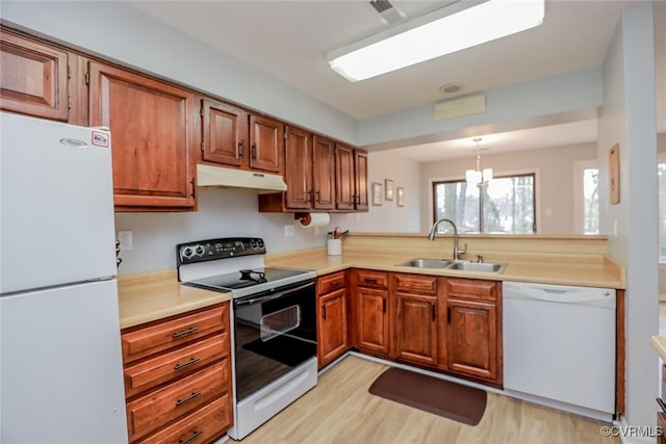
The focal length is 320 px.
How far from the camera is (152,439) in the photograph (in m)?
1.47

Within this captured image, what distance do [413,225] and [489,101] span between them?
3.90m

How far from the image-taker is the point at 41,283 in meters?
1.10

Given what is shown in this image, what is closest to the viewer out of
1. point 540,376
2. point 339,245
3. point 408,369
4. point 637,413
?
point 637,413

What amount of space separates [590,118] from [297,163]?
2.45 meters

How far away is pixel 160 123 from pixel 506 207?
240 inches

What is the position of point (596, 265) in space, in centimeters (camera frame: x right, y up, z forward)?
(200, -33, 240)

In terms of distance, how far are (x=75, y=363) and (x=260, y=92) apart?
1.94 meters

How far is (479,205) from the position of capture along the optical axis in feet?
20.8

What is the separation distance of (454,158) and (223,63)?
5335 millimetres

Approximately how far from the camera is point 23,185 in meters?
1.06

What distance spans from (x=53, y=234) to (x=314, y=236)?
2425 mm

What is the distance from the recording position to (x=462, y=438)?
181 centimetres

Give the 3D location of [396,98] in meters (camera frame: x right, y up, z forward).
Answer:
(0.57, 1.11, 2.84)

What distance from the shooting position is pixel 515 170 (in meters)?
5.88

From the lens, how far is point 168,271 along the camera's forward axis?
2070mm

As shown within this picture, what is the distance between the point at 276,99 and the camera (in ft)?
8.10

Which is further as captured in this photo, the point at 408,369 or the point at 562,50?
the point at 408,369

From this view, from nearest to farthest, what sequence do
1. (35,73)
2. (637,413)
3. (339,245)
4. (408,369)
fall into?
(35,73) < (637,413) < (408,369) < (339,245)

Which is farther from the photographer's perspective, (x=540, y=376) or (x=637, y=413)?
(x=540, y=376)

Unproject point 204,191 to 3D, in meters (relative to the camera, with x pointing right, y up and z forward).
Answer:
(-0.94, 0.22, 2.32)

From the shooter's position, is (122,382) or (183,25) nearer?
(122,382)

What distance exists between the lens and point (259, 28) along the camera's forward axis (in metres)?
1.84
